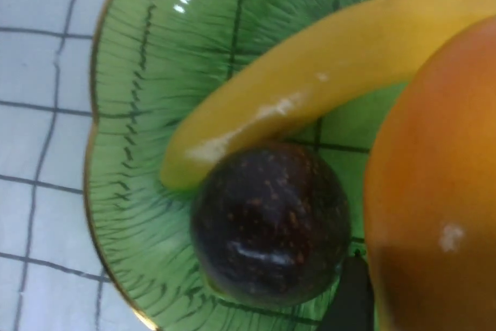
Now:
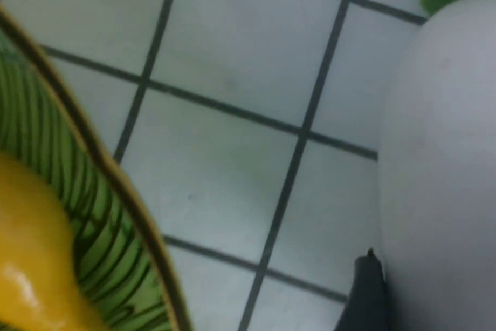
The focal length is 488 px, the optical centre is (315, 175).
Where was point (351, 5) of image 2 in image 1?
out of view
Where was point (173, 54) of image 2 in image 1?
out of view
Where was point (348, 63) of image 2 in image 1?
out of view
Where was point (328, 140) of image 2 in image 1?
out of view
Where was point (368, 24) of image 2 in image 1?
out of view
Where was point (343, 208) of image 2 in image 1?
out of view
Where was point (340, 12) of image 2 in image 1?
out of view
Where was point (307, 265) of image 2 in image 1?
out of view
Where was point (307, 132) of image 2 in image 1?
out of view
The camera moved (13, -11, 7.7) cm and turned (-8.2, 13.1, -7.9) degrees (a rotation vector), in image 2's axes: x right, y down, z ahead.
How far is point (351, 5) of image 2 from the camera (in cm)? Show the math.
In image 1: out of view, so can't triangulate
Estimated depth ~ 15.5 cm
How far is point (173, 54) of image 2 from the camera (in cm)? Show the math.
In image 1: out of view, so can't triangulate
Estimated depth ~ 15.6 cm
